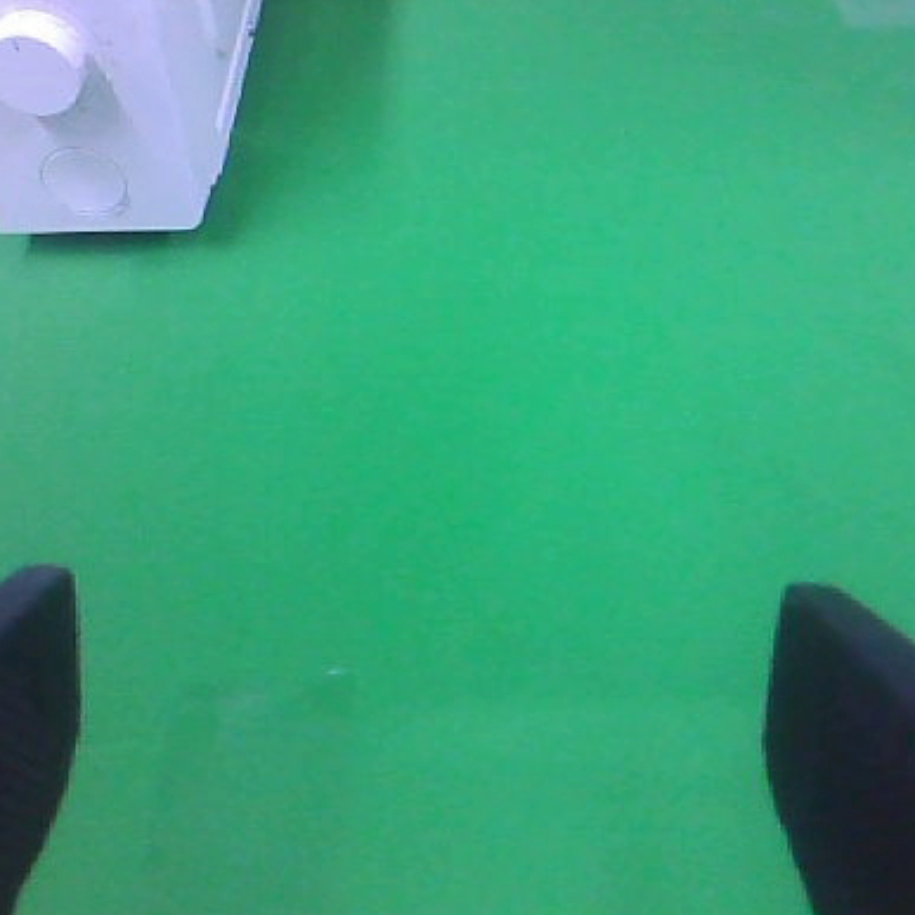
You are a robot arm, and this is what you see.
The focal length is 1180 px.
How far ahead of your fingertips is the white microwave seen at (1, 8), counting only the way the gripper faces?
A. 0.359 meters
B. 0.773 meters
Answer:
A
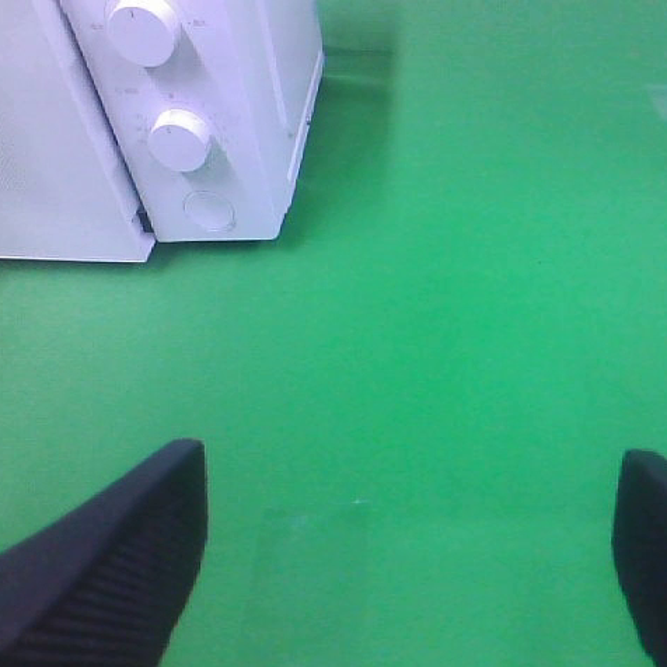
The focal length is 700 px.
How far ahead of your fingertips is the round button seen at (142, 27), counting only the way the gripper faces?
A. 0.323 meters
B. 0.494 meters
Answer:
A
